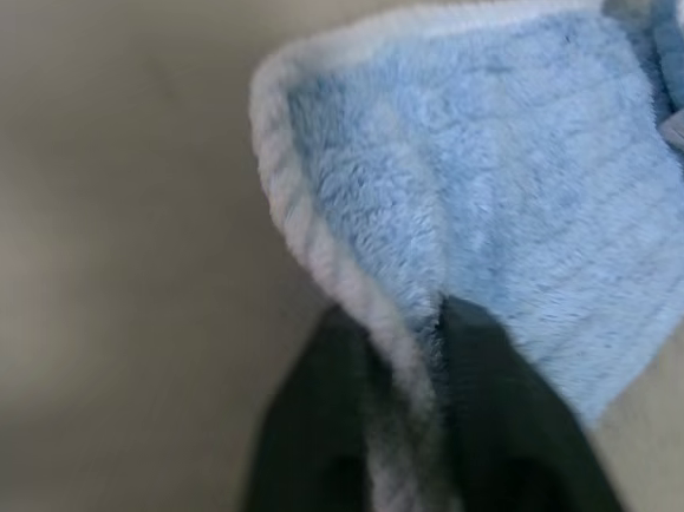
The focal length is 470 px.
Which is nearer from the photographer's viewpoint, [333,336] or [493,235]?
[333,336]

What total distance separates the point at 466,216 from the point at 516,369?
42mm

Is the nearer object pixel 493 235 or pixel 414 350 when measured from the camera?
pixel 414 350

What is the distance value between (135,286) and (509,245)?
0.080 metres

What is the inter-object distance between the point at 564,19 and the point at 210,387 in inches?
5.30

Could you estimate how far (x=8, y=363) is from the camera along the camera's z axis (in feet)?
0.235

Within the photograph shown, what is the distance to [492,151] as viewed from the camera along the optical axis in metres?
0.108

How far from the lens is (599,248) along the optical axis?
4.86 inches

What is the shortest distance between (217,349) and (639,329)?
11.7 cm

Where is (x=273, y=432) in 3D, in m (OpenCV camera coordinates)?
(-0.009, 0.024, 0.063)

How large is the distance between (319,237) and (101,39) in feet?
0.185

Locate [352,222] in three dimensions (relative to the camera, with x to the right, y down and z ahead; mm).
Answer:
(2, -6, 84)

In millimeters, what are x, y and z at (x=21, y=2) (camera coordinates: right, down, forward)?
(-56, -44, 82)

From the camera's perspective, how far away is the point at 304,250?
78 millimetres

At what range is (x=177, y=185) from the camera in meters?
0.087

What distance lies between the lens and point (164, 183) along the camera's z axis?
0.086 meters

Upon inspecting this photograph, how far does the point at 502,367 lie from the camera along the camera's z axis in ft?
0.222

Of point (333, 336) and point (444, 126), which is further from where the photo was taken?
point (444, 126)

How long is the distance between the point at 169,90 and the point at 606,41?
0.419ft

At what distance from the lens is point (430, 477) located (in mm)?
74

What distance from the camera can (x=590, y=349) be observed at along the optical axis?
116 mm
